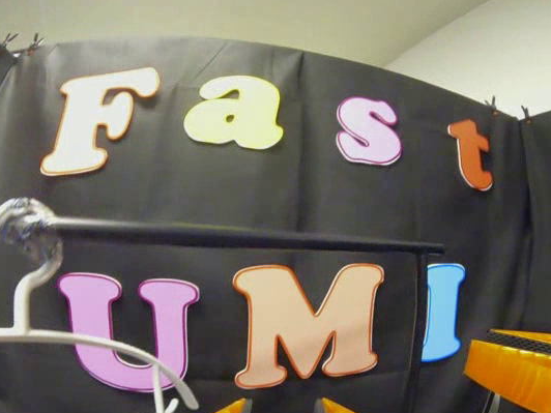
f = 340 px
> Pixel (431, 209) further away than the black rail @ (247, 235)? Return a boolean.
true
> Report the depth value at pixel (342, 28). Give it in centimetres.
169.5 centimetres
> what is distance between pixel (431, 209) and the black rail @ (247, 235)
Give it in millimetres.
690 millimetres
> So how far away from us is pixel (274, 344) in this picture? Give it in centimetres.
61.7 centimetres
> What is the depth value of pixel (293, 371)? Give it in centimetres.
62.0 centimetres
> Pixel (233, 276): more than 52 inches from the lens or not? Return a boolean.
false
